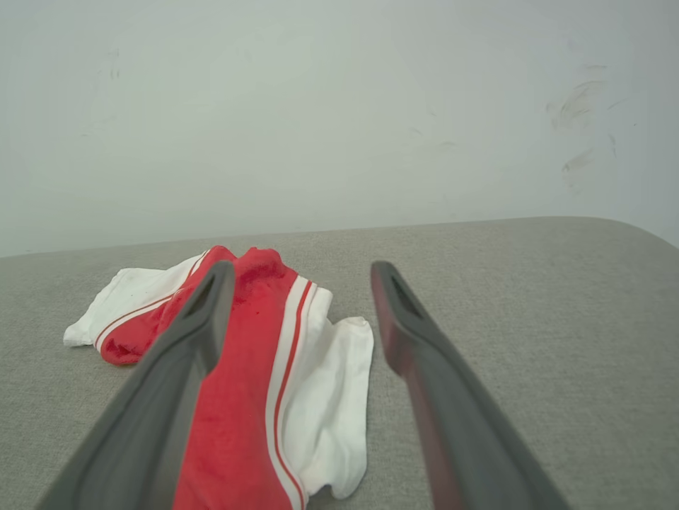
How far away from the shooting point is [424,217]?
0.639 metres

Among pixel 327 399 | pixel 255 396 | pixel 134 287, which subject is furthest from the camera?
pixel 134 287

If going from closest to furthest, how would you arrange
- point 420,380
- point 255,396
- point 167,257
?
point 420,380, point 255,396, point 167,257

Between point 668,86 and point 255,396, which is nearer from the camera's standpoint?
point 255,396

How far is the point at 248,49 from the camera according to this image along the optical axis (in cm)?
51.7

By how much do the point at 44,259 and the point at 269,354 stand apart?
1.711 feet

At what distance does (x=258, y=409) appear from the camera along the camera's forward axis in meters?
0.173

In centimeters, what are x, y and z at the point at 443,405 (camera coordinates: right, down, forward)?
(2.1, 3.0, 7.1)

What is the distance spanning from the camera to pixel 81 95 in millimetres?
550

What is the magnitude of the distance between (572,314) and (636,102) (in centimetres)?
44.9

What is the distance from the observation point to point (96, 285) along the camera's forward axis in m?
0.383

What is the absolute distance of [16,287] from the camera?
398mm

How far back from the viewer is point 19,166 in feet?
2.005

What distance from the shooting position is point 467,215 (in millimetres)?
633

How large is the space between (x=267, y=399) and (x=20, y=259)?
600 mm

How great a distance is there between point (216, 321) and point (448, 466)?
0.191 ft

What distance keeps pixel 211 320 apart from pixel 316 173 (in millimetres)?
549

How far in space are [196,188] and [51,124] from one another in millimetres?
299

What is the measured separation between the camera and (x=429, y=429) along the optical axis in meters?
0.071

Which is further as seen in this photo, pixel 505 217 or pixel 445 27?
pixel 505 217

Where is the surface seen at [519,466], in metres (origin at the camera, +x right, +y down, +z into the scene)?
(0.030, 0.035, 0.060)

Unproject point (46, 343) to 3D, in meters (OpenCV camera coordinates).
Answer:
(-0.277, 0.085, 0.291)

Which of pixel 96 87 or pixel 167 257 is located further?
pixel 96 87
